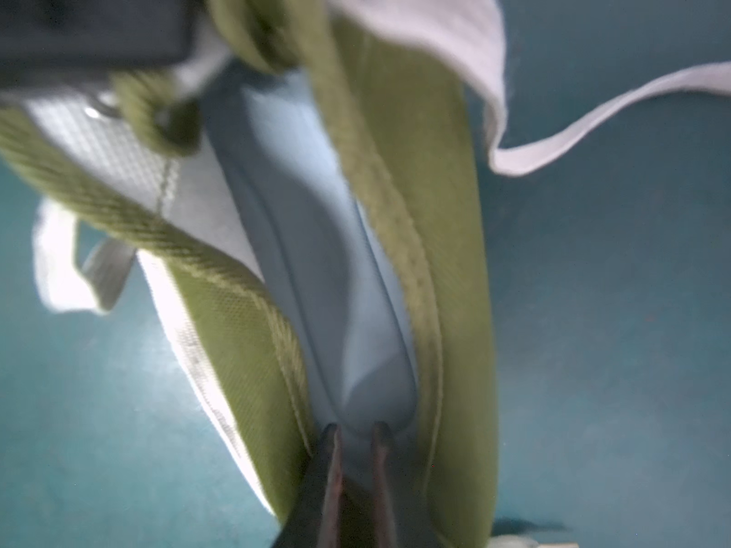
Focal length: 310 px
What depth would a depth sensor at the camera report for the spot at x=342, y=384? (Unit: centimetres)
Answer:
12.4
The spot at x=495, y=165 — depth? (Unit: centimetres)
Answer:
11.6
Which sits in front relative to the camera, the spot at x=280, y=391 or the spot at x=123, y=436?
Answer:
spot at x=280, y=391
